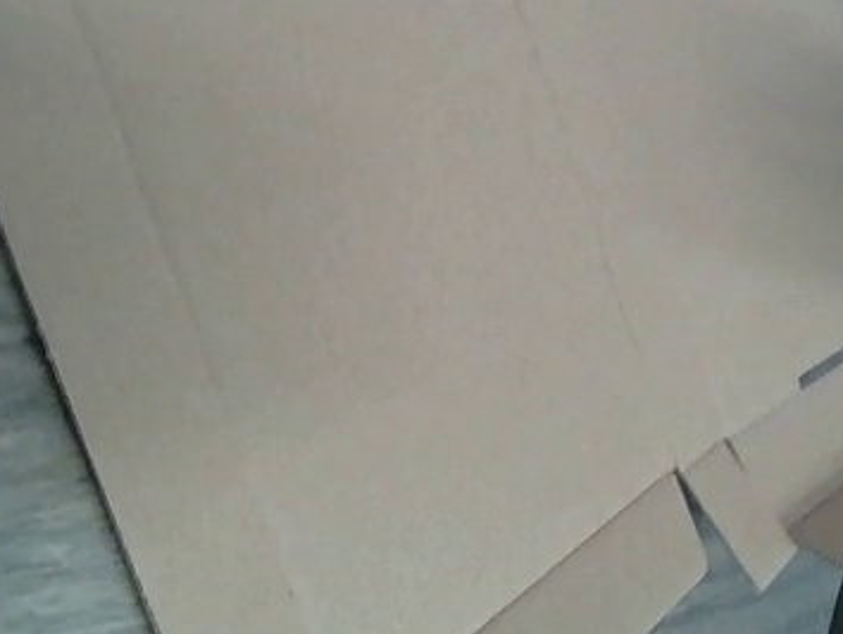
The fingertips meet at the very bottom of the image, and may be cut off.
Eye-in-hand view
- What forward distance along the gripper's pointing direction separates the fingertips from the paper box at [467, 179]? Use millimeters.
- Roughly 168 mm.
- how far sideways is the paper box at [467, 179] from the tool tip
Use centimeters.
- Best guess: 1.8 cm to the right.
